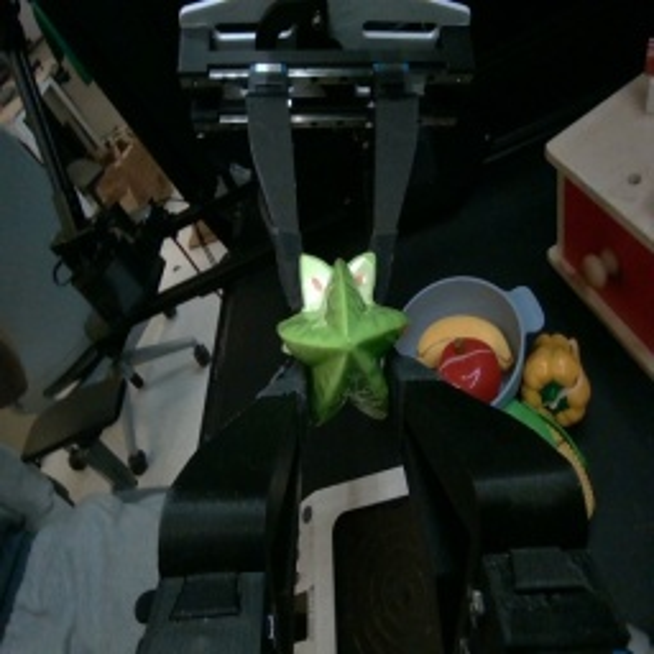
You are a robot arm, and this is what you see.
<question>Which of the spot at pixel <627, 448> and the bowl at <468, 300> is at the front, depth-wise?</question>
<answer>the spot at pixel <627, 448></answer>
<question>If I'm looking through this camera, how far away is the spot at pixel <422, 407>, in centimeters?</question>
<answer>~10.3 cm</answer>
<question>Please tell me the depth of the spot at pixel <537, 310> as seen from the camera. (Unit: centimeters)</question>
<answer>~33.8 cm</answer>
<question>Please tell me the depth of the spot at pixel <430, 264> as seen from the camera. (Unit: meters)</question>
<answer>~0.489 m</answer>
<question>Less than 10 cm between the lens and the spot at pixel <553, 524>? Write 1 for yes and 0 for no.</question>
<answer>1</answer>
